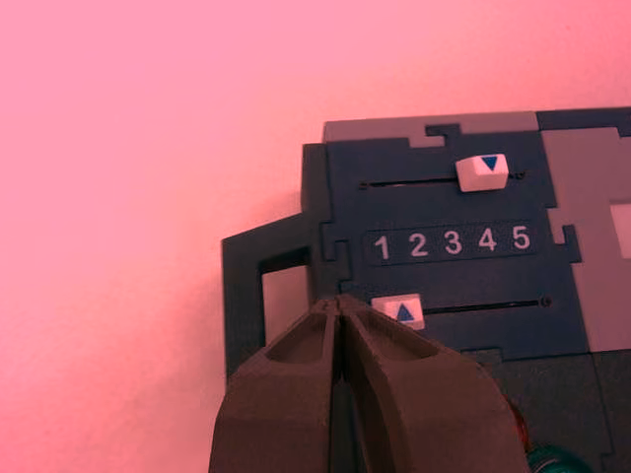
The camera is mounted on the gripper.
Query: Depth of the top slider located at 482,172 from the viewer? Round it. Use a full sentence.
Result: The camera depth at the top slider located at 482,172 is 17 centimeters.
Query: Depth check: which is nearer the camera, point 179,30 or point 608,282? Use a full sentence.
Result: From the camera's viewpoint, the closer of point 179,30 and point 608,282 is point 608,282.
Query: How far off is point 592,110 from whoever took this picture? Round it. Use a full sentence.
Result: Relative to the camera, point 592,110 sits at a depth of 20 centimeters.
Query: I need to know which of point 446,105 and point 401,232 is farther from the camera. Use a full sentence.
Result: Between point 446,105 and point 401,232, the one lying at greater depth is point 446,105.
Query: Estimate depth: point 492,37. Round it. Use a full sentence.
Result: From the look of it, point 492,37 is 31 centimeters from the camera.
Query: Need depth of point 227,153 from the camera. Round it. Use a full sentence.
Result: From where the picture was taken, point 227,153 is about 28 centimeters away.
